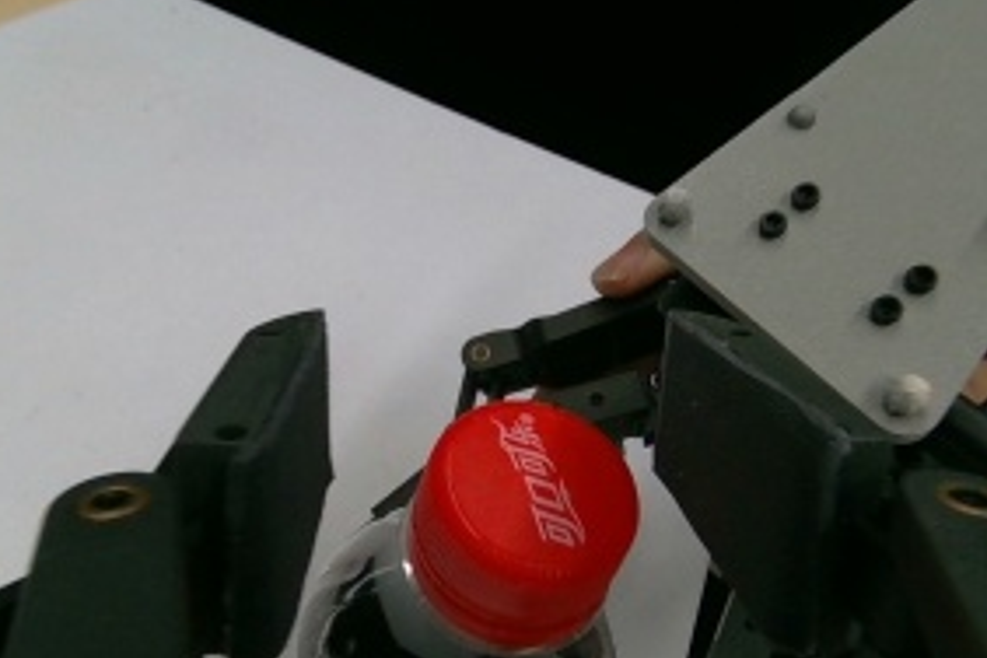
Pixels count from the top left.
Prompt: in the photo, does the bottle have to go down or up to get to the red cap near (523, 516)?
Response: Up

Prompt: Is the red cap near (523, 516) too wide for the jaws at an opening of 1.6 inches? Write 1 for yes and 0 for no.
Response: 0

